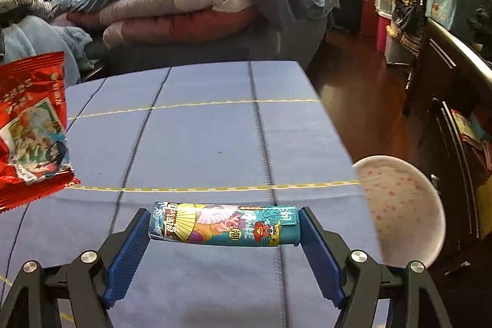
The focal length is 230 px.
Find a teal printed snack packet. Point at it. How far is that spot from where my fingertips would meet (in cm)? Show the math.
Where the fingertips would meet: pixel (224, 213), depth ≈ 12.9 cm
Teal printed snack packet: pixel (224, 224), depth ≈ 10.5 cm
Forward = object depth − fingertip depth = 10.5 − 12.9 = -2.4 cm
Right of the fingertips ≈ 0.0 cm
Down from the fingertips ≈ -0.1 cm
Distance = √(forward² + right² + down²) = √((-2.4)² + 0.0² + (-0.1)²) = 2.4 cm
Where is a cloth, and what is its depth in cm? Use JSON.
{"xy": [208, 137], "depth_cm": 28.7}
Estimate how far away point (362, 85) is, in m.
1.293
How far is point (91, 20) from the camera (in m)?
0.685
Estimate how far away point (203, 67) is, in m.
0.437
